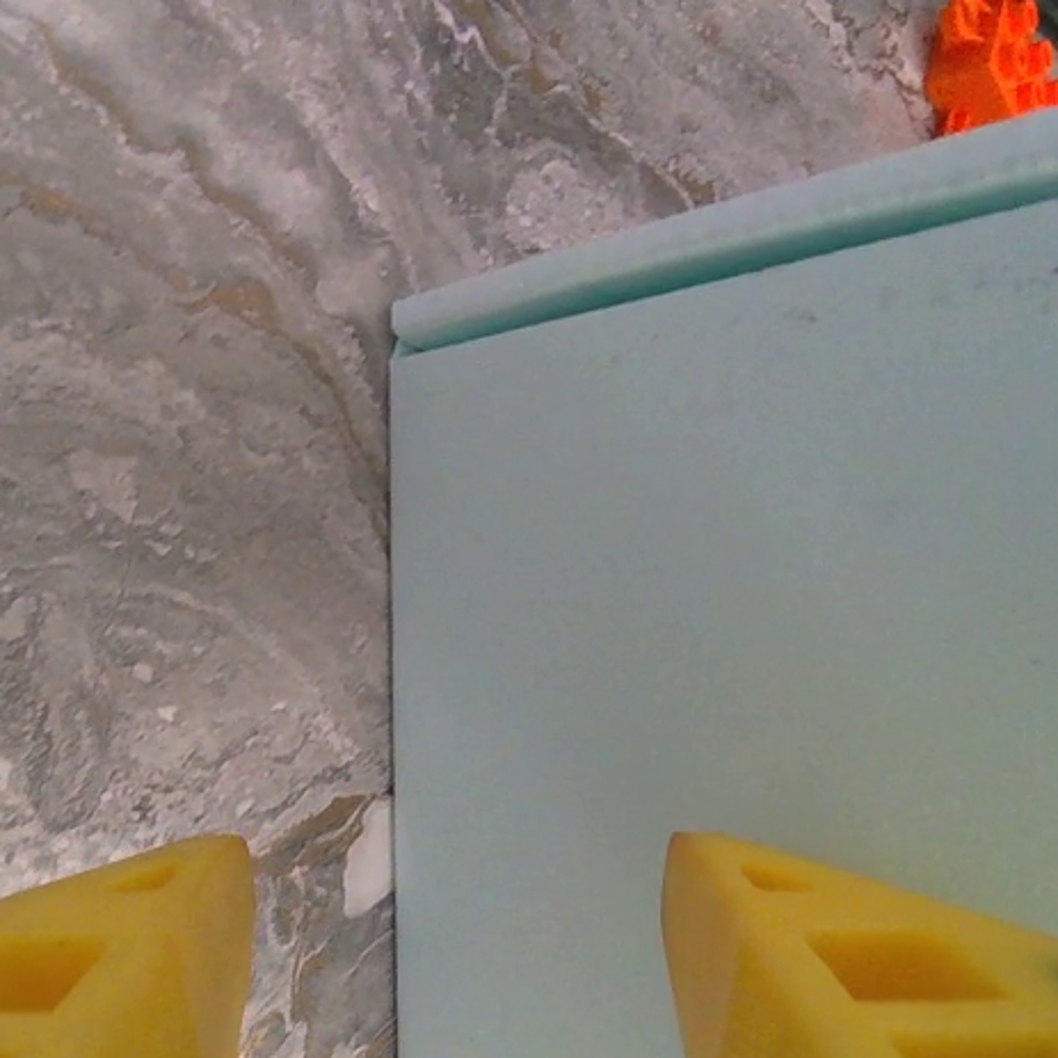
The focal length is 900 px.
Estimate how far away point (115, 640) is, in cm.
12.0
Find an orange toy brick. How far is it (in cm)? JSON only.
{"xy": [992, 62], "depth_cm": 25.8}
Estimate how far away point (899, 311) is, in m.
0.09
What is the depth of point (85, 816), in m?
0.12
